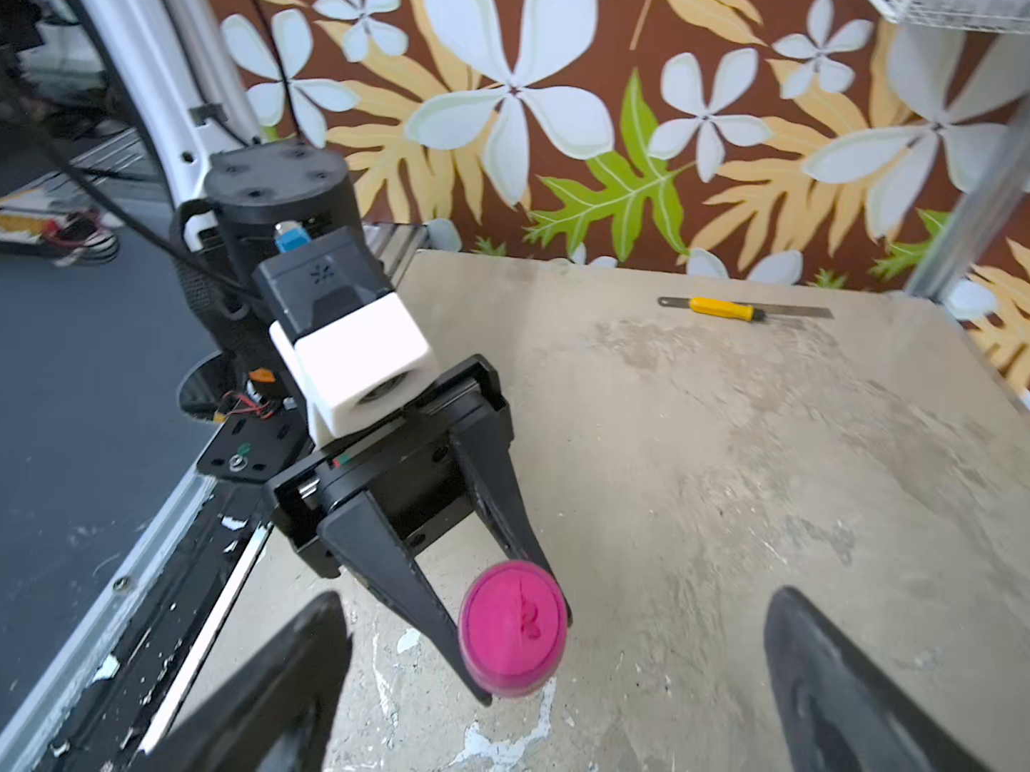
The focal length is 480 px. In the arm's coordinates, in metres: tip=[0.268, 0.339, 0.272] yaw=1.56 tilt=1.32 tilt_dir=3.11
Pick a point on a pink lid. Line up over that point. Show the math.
Pink lid: pixel (511, 627)
Where the gripper would land: below the image
Offset right in the image ≈ -0.008 m
Offset up in the image ≈ 0.019 m
Image right, in the arm's axes = (cos(yaw), sin(yaw)) = (cos(1.56), sin(1.56)) = (0.011, 1.000)
Image up, in the arm's axes = (-sin(yaw), cos(yaw)) = (-1.000, 0.011)
Move = offset right × image right + offset up × image up = -0.008 × (0.011, 1.000) + 0.019 × (-1.000, 0.011) = (-0.019, -0.008) m
Goal = tip + move = (0.268, 0.339) + (-0.019, -0.008) = (0.249, 0.331) m
Length of the move = √((-0.019)² + (-0.008)²) = 0.021 m
Already lined up (within 0.02 m)? 0.021 ≥ 0.02, so no
